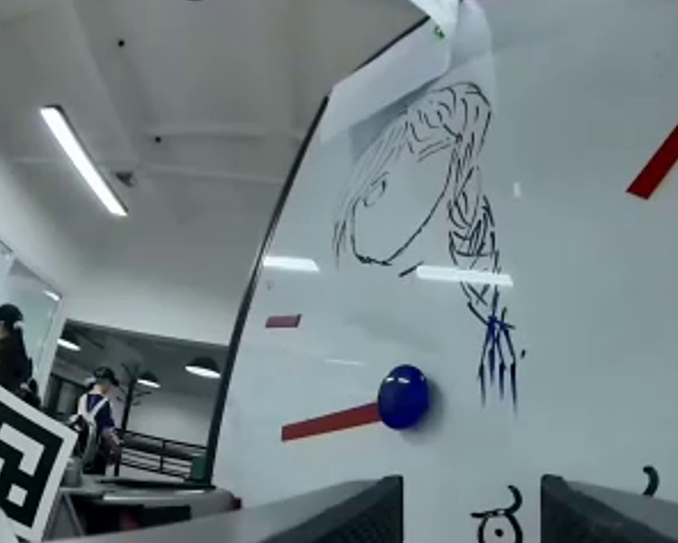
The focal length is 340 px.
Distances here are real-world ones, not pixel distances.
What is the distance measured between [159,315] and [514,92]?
14.508 feet

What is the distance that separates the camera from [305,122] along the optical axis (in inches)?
117.01

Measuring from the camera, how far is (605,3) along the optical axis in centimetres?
16.7

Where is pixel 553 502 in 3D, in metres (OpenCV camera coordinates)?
(0.057, 0.068, 0.073)

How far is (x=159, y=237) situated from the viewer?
3952 mm

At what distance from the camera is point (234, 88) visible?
2.768 meters

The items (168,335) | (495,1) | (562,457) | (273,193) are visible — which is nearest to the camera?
(562,457)

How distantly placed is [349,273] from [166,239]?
4179 millimetres

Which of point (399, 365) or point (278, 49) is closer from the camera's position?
point (399, 365)

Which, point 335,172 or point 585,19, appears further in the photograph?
point 335,172

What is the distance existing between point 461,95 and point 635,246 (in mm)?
200

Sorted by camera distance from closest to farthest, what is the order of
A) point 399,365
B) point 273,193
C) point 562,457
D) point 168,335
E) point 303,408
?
point 562,457, point 399,365, point 303,408, point 273,193, point 168,335

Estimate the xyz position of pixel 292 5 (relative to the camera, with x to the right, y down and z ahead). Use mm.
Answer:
(-443, -1790, 2203)

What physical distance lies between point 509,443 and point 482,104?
0.218 metres

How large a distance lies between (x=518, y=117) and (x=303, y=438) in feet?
0.775

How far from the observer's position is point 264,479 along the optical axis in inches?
8.97

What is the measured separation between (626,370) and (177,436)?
16.780 ft

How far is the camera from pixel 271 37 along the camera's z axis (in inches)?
95.10

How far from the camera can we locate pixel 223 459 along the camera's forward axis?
0.971ft

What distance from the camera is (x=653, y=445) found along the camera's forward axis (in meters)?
0.064

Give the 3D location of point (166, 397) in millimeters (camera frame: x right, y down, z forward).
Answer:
(-2257, 1501, 4368)

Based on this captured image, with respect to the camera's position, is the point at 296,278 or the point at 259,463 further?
the point at 296,278

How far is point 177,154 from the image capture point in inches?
129.27
